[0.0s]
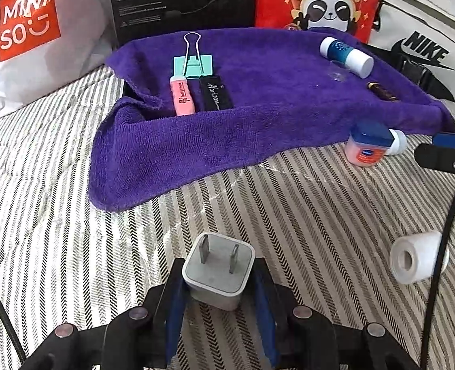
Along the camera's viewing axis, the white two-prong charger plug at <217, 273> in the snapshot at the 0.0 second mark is 0.099 metres out.
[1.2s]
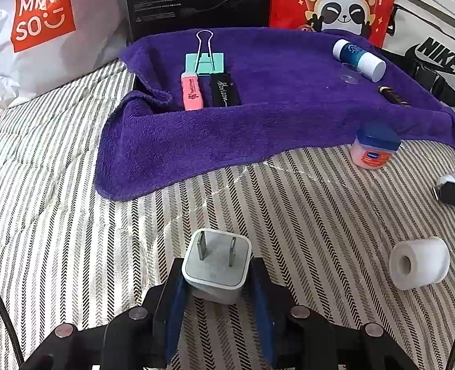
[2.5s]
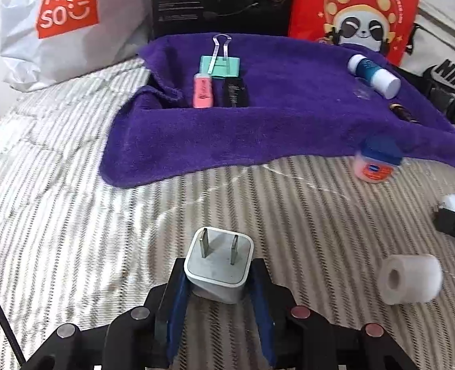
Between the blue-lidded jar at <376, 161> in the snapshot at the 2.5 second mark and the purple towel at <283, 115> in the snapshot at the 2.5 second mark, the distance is 0.076 metres.
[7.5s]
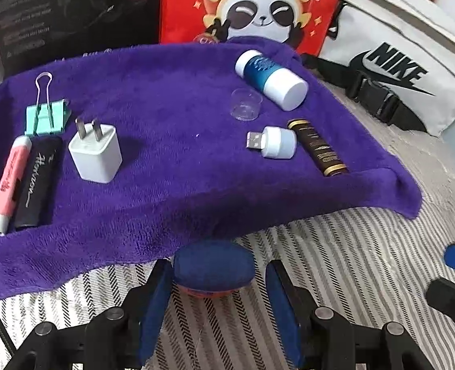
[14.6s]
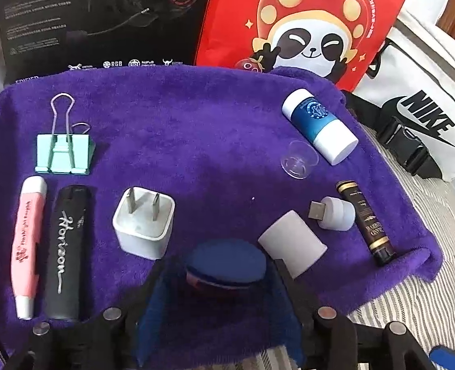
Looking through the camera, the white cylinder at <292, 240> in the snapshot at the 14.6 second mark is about 0.130 metres away.
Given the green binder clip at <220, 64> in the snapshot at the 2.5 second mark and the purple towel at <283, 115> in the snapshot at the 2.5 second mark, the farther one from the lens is the green binder clip.
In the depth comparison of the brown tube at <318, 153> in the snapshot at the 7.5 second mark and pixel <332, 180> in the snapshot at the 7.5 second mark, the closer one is pixel <332, 180> in the snapshot at the 7.5 second mark.
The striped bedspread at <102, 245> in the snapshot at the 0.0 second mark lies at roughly 0.131 metres from the camera.
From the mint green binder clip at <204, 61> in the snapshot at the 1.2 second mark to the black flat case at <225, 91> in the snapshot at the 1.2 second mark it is 0.069 metres.
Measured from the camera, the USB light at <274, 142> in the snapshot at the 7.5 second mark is 0.173 metres away.
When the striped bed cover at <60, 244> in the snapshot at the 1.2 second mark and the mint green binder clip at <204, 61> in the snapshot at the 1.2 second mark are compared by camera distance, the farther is the mint green binder clip.
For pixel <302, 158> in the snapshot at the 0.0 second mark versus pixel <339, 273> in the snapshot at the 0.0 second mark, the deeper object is pixel <302, 158> in the snapshot at the 0.0 second mark.
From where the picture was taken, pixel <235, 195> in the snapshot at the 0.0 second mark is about 0.157 metres away.
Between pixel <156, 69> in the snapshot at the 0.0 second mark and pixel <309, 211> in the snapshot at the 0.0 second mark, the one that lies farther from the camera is pixel <156, 69> in the snapshot at the 0.0 second mark.
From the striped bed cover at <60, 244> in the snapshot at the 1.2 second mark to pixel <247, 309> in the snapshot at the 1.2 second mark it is 0.120 metres.
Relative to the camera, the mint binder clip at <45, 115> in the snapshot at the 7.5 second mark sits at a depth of 0.166 metres.
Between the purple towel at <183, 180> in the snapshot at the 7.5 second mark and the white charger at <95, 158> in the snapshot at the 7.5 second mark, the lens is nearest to the white charger.
